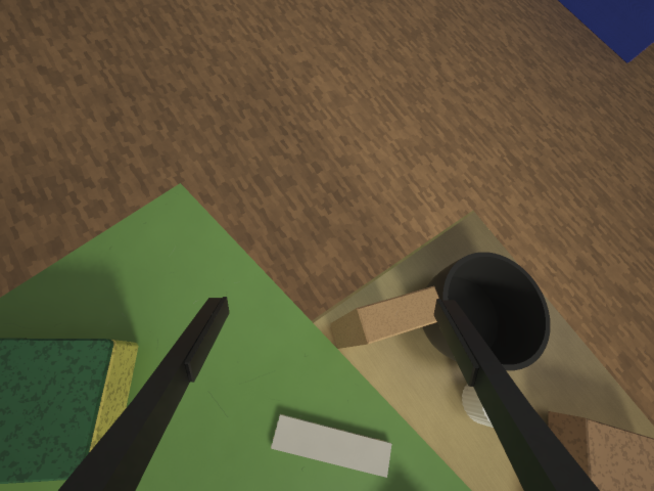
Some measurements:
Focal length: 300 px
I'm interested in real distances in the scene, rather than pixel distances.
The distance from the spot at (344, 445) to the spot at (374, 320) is 0.095 metres.
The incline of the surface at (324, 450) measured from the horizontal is 0°.
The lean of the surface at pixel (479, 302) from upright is 90°.
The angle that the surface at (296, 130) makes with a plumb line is 90°.
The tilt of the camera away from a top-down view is 23°.
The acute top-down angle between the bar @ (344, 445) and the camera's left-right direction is 14°.
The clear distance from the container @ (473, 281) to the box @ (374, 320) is 0.018 metres.
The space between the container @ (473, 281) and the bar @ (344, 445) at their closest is 0.067 metres.
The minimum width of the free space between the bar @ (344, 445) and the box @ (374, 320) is 0.046 metres.
